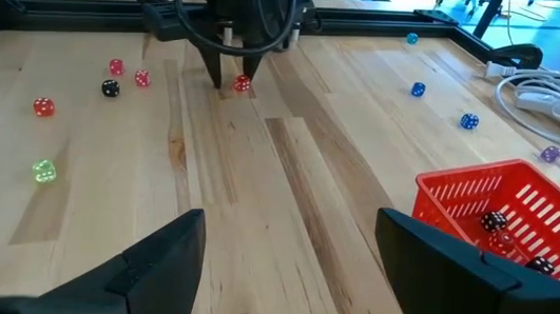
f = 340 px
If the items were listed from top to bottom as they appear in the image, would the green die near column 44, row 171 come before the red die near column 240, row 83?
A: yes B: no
B

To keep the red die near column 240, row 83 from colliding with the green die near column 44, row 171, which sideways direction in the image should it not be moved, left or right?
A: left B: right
A

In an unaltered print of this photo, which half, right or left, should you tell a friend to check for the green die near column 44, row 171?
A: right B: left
B

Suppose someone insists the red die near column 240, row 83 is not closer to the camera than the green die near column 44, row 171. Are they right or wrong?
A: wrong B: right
B

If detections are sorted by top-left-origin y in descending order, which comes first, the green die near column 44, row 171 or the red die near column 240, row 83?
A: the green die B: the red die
A

